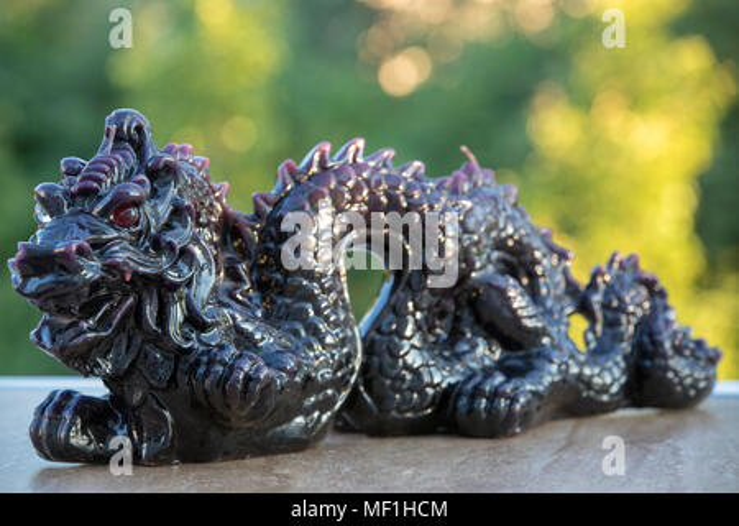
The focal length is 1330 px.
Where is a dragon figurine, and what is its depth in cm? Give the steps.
Position in the image: (299, 327)
Edges: (13, 283), (718, 352)
Apparent span = √((718 − 13)² + (352 − 283)²) = 708 px
Physical span ≈ 18.0 cm
Depth = focal length × physical span / apparent span = 1330 × 18.0 / 708 = 33.8 cm
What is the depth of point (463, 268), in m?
0.368
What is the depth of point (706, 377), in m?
0.405
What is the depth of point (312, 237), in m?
0.341
